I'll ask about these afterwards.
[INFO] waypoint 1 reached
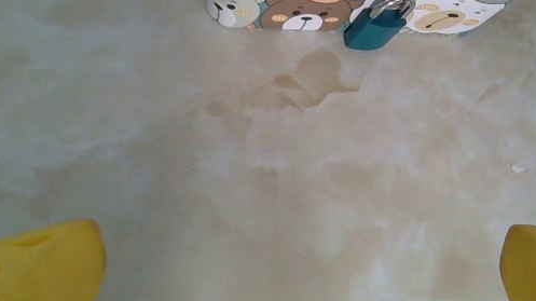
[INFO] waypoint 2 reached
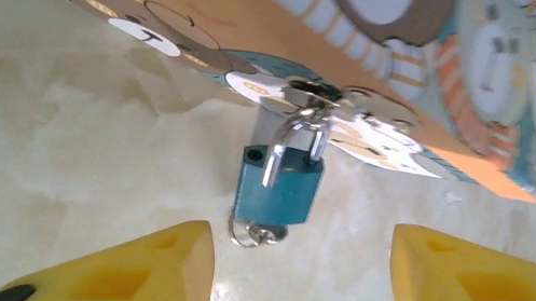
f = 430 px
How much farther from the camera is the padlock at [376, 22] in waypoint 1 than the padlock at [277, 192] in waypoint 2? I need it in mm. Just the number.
92
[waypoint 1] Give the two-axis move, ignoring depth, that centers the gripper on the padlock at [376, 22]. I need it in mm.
37 to the right, then 9 up
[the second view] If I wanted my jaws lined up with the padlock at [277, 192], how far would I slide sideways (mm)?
7 to the left
